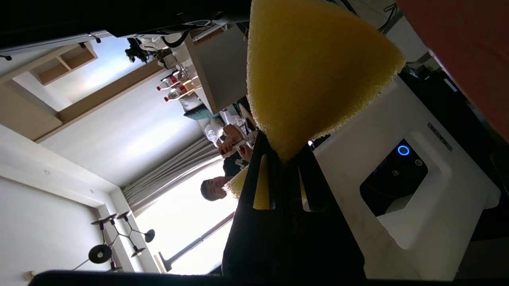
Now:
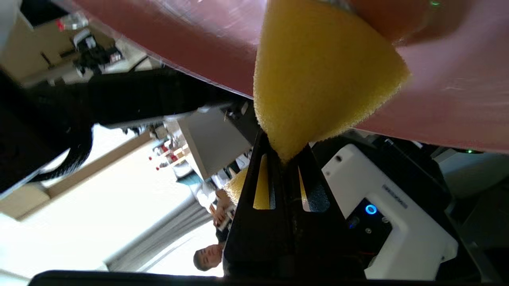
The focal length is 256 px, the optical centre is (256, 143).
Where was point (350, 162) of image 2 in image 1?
[394, 94]
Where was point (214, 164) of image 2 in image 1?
[224, 98]
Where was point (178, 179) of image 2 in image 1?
[186, 113]
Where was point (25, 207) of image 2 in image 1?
[41, 131]
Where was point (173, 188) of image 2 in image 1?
[181, 121]
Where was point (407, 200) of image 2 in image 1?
[452, 143]
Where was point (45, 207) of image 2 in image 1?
[59, 131]
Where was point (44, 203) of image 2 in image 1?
[58, 128]
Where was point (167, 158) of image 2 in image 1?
[176, 89]
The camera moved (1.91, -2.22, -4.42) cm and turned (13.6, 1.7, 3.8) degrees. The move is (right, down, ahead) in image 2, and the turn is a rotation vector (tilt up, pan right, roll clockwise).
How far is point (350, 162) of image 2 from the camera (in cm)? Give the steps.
In image 1: (394, 94)
Lens distortion: small
Without the rotation = (394, 94) rotated by (-13.6, -1.7, -3.8) degrees = (380, 147)
Shift in x = 380 − 350 = 30 px
Pixels from centre = 380 − 256 = 124 px
Depth = (focal length × move right − pixels from centre × move ahead) ÷ shift = (256 × 1.91 − 124 × (-4.42)) ÷ 30 = (488.96 − (-548.08)) ÷ 30 = 1037.04 ÷ 30 = 34.6 cm
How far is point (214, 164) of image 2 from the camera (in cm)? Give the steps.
In image 1: (224, 98)
Lens distortion: small
Without the rotation = (224, 98) rotated by (-13.6, -1.7, -3.8) degrees = (216, 162)
Shift in x = 216 − 214 = 2 px, too small to triangulate
Estimated depth ≈ 171.5 cm
